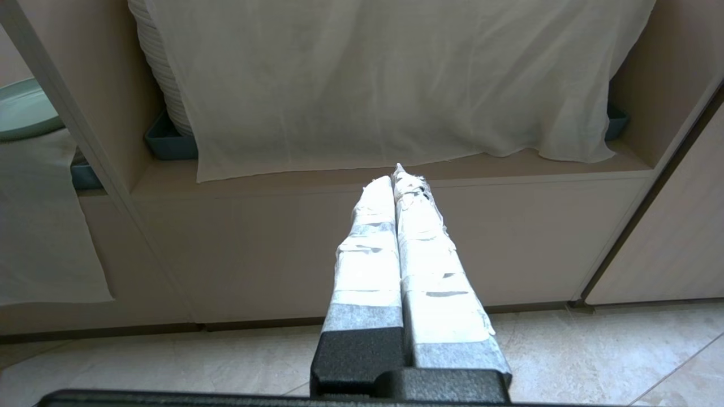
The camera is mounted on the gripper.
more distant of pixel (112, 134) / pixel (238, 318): Pixel (238, 318).
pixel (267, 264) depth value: 63.6 cm.
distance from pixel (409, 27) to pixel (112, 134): 42.8 cm.
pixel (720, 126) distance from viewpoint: 48.7 cm.
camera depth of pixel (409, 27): 47.9 cm.
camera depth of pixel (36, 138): 50.3 cm.
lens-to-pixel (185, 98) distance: 51.4 cm.
